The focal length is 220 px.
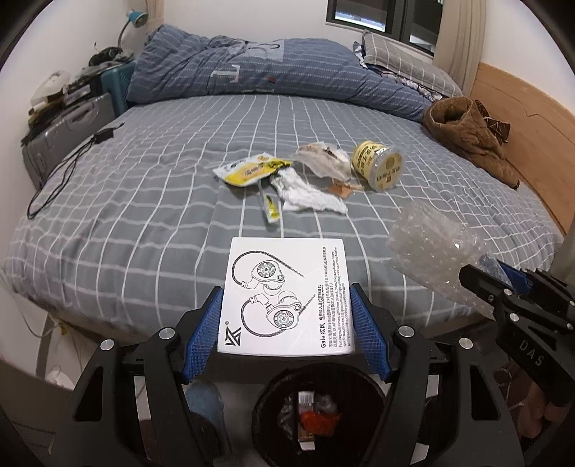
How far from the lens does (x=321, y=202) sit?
0.309m

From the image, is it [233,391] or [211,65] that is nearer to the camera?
[233,391]

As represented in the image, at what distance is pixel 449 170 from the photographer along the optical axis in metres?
0.487

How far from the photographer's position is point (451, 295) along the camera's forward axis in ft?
0.449

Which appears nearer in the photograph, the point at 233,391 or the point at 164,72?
the point at 233,391

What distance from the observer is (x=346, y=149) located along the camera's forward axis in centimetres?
46.6

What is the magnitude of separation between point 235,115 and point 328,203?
0.487 m

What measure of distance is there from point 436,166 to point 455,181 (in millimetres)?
71

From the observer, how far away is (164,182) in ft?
1.044

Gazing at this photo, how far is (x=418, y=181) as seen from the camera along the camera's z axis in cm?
40.4

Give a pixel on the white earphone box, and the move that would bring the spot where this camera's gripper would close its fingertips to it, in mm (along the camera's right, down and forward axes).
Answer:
(288,300), offset (2, -2, -20)

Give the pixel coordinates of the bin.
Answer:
[320,413]

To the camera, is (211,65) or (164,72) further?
(211,65)

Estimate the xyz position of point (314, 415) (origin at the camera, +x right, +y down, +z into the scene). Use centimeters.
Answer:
(6.9, 41.9, 38.9)

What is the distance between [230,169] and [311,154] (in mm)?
135

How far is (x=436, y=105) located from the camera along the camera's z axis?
626mm

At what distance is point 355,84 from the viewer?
2.539 feet

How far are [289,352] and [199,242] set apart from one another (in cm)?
18.7

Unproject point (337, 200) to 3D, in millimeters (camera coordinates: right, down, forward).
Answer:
(78, -54, 321)
